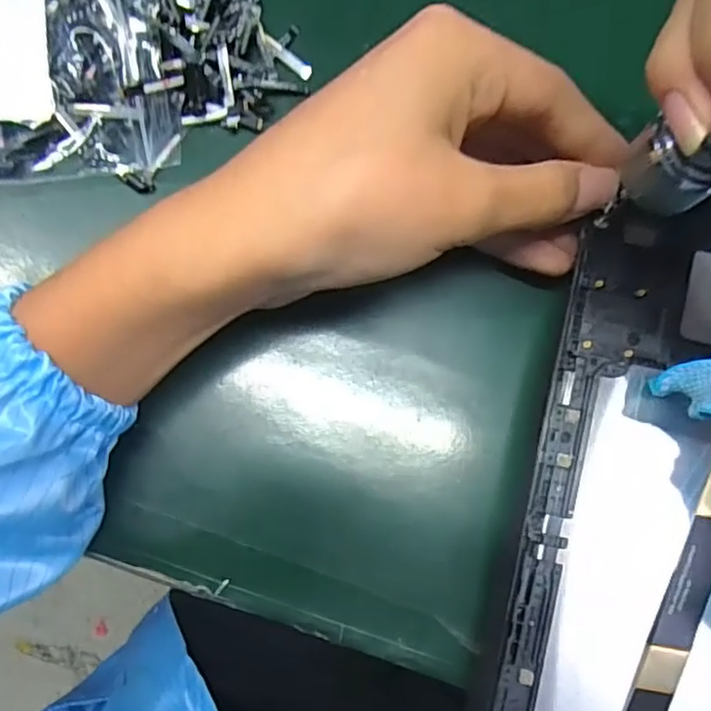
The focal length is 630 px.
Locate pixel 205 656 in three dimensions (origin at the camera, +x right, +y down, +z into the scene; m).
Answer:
(-0.081, 0.162, 0.317)

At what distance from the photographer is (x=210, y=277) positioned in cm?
17.8

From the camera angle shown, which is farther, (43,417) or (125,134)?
(125,134)

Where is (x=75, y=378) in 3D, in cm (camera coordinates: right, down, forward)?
(-8.1, 0.7, 17.8)

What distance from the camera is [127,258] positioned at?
6.83 inches

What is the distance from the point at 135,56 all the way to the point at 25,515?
163 mm

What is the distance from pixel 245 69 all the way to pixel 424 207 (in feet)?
0.356

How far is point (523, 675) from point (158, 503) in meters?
0.142

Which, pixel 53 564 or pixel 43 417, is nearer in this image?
pixel 43 417

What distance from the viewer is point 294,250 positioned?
0.594ft

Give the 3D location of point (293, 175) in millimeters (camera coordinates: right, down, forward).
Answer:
(-18, -47, 179)

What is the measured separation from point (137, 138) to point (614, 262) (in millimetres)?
176

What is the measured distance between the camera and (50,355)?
17.3 cm

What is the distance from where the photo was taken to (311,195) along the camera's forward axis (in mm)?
179

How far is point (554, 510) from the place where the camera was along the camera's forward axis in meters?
0.215

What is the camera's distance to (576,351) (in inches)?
8.92

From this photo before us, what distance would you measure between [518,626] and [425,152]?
15.2cm

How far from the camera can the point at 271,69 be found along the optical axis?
0.257 metres

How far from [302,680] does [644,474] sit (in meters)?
0.207

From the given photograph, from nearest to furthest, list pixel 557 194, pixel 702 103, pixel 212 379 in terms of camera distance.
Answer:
pixel 702 103 < pixel 557 194 < pixel 212 379

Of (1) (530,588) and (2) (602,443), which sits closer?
(1) (530,588)

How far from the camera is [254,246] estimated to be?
17.8 cm

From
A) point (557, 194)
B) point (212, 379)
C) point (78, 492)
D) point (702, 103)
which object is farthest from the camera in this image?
point (212, 379)
